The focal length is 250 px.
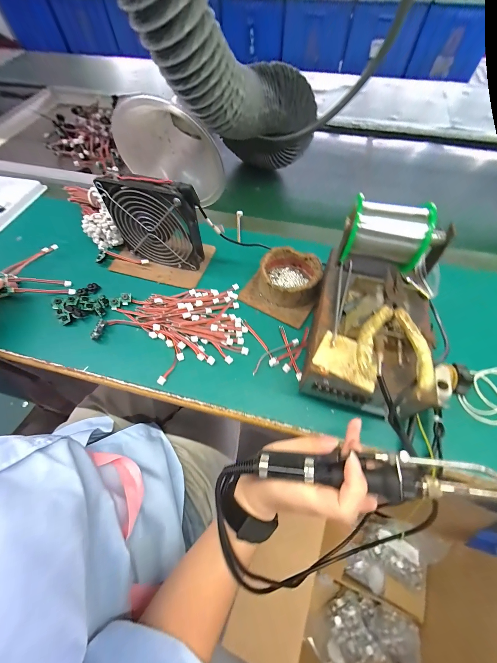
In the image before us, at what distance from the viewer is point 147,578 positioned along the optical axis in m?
0.274

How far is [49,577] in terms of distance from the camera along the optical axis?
17.1 cm

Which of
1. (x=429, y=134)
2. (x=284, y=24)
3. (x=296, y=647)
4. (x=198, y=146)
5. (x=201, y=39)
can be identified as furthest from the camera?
(x=284, y=24)

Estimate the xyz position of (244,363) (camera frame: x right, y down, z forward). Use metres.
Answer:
(-0.004, 0.039, 0.307)

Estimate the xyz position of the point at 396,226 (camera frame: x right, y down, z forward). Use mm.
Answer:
(155, -110, 260)

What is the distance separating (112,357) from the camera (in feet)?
1.040

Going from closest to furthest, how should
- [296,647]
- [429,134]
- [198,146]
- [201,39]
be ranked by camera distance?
1. [201,39]
2. [198,146]
3. [296,647]
4. [429,134]

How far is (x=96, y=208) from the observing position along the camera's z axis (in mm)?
427

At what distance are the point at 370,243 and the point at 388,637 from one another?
0.971m

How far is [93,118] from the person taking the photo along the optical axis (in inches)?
22.74

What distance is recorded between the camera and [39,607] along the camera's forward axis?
0.509 feet

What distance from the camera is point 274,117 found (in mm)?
392

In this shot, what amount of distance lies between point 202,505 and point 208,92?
1.915 feet

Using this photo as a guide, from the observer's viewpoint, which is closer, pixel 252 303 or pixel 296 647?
pixel 252 303

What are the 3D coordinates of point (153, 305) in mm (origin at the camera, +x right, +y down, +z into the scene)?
(-131, -37, 346)

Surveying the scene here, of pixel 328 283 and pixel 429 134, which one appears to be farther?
pixel 429 134

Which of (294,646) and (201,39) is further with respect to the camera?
(294,646)

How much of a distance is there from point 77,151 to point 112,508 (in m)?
0.679

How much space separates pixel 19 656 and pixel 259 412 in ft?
0.715

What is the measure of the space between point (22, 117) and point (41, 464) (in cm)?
90.2

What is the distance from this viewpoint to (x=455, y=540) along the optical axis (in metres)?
0.596

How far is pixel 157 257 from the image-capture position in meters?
0.383

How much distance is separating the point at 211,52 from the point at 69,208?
35.3cm
